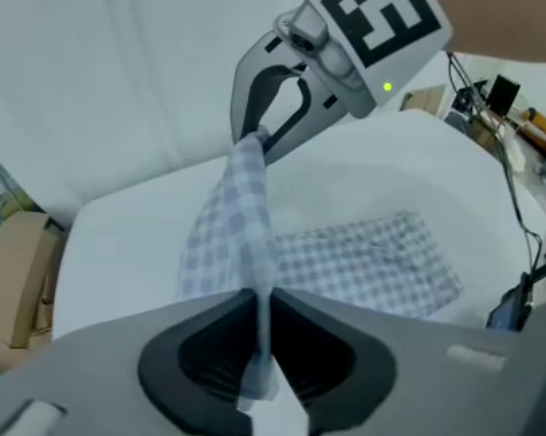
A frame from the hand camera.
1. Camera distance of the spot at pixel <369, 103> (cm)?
approx. 13.0 cm
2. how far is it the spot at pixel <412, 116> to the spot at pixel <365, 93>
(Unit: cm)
approx. 68.7 cm
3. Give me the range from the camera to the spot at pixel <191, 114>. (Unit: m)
approx. 0.408 m
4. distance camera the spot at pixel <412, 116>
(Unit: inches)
approx. 23.2 in
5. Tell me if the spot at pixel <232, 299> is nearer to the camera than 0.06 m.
no
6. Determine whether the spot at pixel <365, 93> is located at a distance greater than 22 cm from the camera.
no
